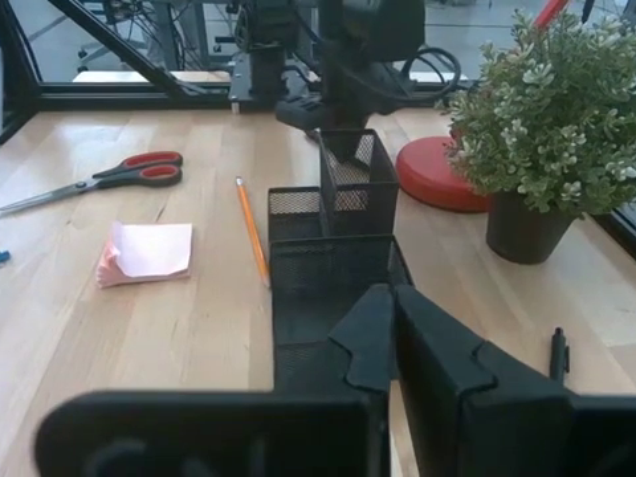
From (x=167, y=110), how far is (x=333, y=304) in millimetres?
482

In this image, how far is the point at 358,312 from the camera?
85mm

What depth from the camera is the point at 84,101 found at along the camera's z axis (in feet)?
2.210

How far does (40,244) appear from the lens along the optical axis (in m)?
0.424

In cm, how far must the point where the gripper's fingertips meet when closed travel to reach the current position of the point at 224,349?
24.6

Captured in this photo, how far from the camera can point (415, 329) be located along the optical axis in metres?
0.081

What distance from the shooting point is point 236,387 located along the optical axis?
0.302 metres

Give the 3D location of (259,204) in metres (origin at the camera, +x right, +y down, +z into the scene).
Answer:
(-0.065, -0.038, 0.482)

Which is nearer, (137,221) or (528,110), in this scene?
(528,110)

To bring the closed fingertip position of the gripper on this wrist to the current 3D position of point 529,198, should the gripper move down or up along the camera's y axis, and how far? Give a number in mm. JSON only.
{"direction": "up", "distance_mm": 48}

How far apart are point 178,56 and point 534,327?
191.3cm

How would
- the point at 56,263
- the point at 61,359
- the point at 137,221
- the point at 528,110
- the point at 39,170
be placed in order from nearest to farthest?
the point at 528,110 < the point at 61,359 < the point at 56,263 < the point at 137,221 < the point at 39,170

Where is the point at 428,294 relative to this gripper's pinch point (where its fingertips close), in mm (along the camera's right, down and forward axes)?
(81, 32, 267)

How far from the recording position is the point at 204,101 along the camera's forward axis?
685 millimetres

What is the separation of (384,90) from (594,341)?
0.304 m

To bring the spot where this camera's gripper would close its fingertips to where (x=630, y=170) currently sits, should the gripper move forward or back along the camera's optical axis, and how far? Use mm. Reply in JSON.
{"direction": "forward", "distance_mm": 158}

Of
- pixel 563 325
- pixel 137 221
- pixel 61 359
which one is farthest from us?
pixel 137 221

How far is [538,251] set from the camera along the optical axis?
39.2 cm

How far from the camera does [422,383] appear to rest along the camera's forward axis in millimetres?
79

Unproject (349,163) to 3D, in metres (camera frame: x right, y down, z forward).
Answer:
(0.031, -0.072, 0.412)

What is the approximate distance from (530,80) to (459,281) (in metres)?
0.182

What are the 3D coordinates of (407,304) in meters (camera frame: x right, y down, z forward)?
(0.019, 0.014, 0.091)

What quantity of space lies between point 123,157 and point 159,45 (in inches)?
58.42

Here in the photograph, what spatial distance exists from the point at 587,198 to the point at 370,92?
239 mm

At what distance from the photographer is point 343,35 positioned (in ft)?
1.419

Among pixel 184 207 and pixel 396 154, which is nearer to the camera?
pixel 184 207
